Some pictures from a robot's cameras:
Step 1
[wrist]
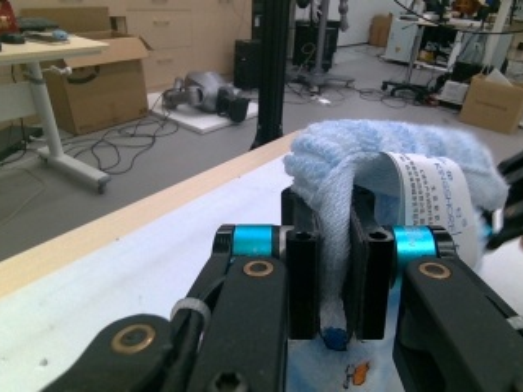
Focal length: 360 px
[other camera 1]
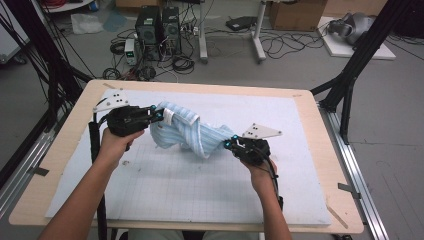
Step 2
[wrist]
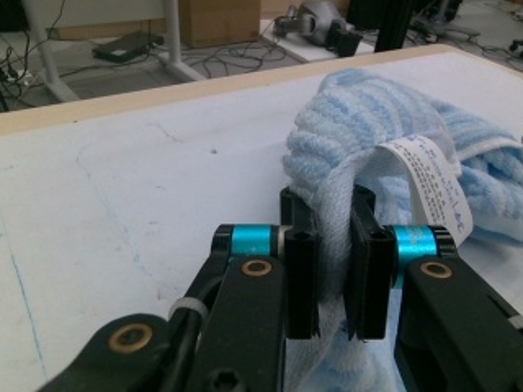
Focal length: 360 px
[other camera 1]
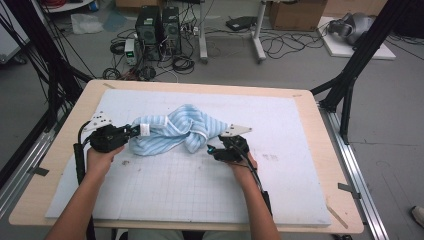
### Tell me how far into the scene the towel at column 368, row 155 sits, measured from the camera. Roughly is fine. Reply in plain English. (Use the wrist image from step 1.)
The towel at column 368, row 155 appears at a camera distance of 0.1 m.

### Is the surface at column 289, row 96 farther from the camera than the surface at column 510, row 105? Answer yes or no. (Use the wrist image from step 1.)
yes

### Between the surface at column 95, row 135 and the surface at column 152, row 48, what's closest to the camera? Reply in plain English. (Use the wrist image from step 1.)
Looking at the surface at column 95, row 135 and the surface at column 152, row 48, what sits nearer the lens is the surface at column 95, row 135.

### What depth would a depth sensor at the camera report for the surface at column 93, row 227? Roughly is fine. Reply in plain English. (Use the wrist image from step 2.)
The surface at column 93, row 227 has a depth from the camera of 0.2 m.

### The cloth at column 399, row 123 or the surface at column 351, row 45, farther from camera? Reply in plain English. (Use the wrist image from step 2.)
Of the cloth at column 399, row 123 and the surface at column 351, row 45, the one with the larger depth is the surface at column 351, row 45.

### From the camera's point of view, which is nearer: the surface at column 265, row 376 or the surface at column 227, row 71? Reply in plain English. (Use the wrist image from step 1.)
Between the surface at column 265, row 376 and the surface at column 227, row 71, the one closer to the camera is the surface at column 265, row 376.

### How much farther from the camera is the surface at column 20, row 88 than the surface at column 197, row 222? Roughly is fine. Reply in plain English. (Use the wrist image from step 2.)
The offset in depth of the surface at column 20, row 88 relative to the surface at column 197, row 222 is 1.4 m.

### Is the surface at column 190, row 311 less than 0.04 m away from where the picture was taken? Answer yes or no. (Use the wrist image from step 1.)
no

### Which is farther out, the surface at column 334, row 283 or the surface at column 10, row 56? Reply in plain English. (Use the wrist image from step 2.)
Ranking the surface at column 334, row 283 and the surface at column 10, row 56 by depth, the farther comes out as the surface at column 10, row 56.

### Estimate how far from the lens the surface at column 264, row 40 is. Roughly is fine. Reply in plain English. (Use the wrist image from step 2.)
Relative to the camera, the surface at column 264, row 40 sits at a depth of 2.5 m.

